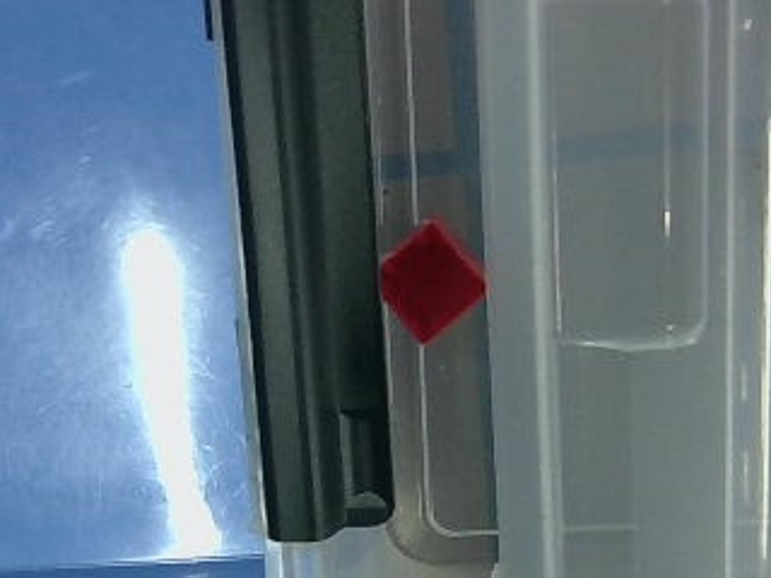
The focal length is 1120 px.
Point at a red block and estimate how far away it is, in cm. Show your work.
Location: (432, 278)
Edges: (400, 243), (461, 317)
Size in pixels = √((461 - 400)² + (317 - 243)²) = 96 px
Physical size ≈ 3.3 cm
Depth = focal length × physical size / size in pixels = 1120 × 3.3 / 96 = 38.5 cm
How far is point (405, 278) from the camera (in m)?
0.383
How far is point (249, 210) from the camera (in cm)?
26.1
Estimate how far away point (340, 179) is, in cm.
26.2
